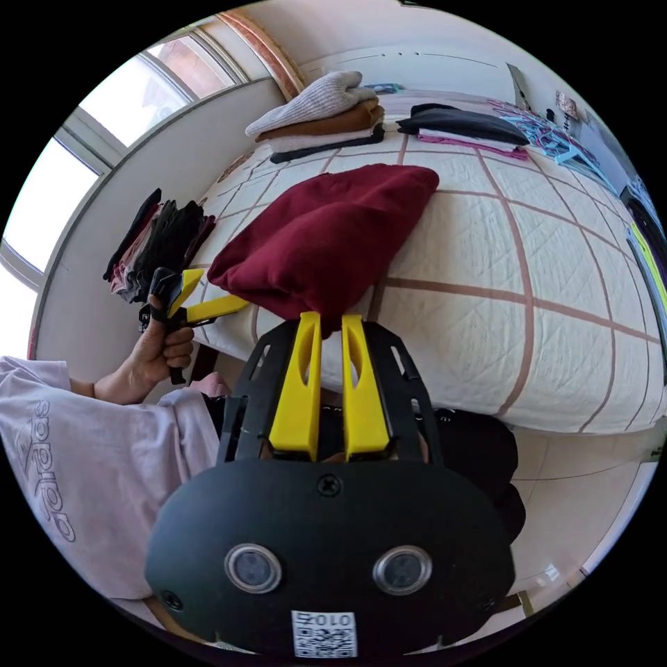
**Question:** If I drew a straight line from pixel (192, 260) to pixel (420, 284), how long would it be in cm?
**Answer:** Approximately 62.4 centimeters.

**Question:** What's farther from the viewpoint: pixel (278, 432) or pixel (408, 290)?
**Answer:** The more distant is pixel (408, 290).

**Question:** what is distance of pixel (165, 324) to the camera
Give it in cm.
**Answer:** About 24.4 centimeters from the camera.

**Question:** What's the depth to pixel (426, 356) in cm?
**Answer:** Depth: 20.7 centimeters.

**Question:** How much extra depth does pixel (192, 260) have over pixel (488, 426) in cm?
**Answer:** Just about 27.1 centimeters.

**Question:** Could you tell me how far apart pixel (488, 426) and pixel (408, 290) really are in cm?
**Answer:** approx 22.0 centimeters

